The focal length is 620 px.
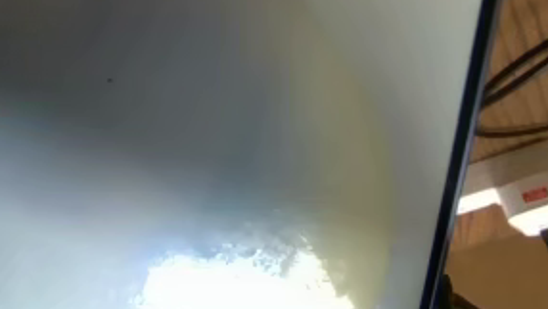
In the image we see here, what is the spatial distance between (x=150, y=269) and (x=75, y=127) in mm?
23

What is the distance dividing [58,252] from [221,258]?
22mm

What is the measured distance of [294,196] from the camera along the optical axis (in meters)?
0.081

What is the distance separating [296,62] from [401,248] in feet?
0.099

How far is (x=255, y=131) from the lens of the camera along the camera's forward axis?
0.251 feet

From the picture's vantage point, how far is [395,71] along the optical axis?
0.074 m

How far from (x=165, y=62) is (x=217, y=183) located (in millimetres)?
17

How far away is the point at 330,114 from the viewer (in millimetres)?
76

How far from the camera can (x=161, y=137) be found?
75 mm

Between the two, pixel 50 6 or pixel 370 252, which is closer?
pixel 50 6

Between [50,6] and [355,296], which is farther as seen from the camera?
[355,296]

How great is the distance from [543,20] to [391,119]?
27.8cm

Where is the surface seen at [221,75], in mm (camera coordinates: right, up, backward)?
(-6, 9, -72)

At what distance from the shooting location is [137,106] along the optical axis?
7.3 cm

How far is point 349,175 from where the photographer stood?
81 millimetres

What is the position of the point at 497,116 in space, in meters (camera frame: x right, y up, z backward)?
(0.145, 0.026, -0.435)

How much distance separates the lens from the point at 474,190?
52.2cm

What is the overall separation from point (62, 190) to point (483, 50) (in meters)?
0.054

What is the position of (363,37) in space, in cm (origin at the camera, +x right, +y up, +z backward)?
(1.0, 1.3, -7.2)

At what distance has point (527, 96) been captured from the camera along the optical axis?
16.31 inches
